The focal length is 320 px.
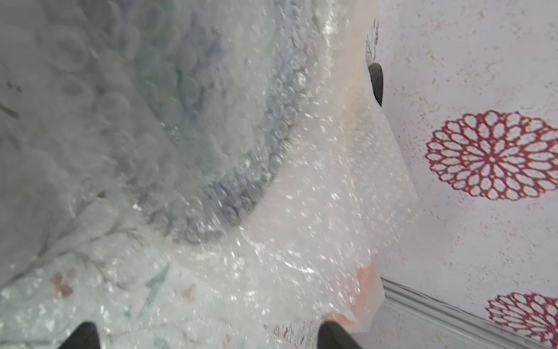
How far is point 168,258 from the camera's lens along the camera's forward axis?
0.151m

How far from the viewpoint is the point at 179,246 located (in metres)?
0.156

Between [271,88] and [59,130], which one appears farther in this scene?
[271,88]

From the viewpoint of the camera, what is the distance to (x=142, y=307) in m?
0.142

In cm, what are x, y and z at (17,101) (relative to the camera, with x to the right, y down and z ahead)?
(-7.3, -1.9, 7.7)

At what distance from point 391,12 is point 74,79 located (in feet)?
1.511

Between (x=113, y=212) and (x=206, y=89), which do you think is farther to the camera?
(x=206, y=89)

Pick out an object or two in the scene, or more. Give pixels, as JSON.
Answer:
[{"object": "bubble wrap", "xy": [223, 269]}]

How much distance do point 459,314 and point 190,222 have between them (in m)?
0.866

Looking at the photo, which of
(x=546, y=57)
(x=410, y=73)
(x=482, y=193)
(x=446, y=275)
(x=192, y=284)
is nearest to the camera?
(x=192, y=284)

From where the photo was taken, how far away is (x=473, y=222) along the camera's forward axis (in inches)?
26.30

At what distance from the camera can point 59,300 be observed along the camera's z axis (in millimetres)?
102

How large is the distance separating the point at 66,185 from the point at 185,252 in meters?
0.077

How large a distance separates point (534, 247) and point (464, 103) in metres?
0.298

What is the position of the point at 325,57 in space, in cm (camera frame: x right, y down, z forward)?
(2.4, -6.3, 18.7)

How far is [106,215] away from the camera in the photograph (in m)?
0.112

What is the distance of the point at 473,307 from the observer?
84.0 cm

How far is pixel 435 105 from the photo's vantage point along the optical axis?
21.13 inches
